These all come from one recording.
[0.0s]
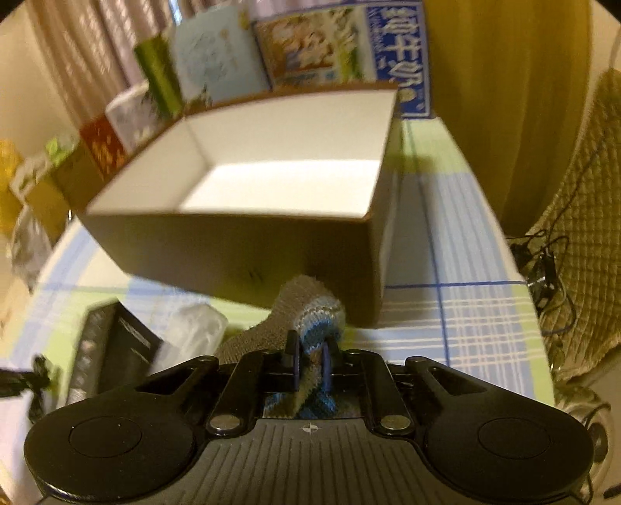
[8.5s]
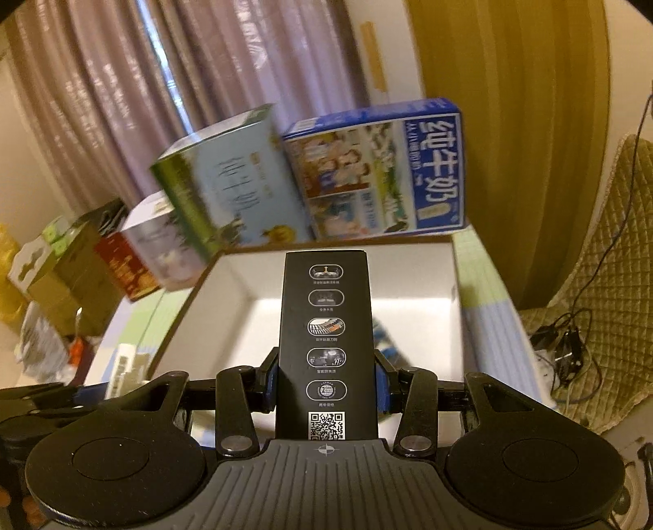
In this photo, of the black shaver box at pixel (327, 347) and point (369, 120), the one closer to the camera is the black shaver box at pixel (327, 347).
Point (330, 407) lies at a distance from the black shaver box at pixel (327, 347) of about 2.4 cm.
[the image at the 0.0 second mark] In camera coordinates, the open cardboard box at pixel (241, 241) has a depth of 18.7 cm.
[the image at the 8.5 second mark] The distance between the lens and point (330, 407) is 10.6 cm.
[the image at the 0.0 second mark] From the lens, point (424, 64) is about 35.8 cm away.
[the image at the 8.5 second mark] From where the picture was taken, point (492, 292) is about 40.5 cm away.
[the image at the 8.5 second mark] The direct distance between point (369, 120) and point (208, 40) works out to 105.5 cm.
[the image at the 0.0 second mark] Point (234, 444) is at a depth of 4.9 cm.
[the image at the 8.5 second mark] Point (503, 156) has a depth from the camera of 51.3 cm.
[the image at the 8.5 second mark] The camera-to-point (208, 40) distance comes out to 88.7 cm.
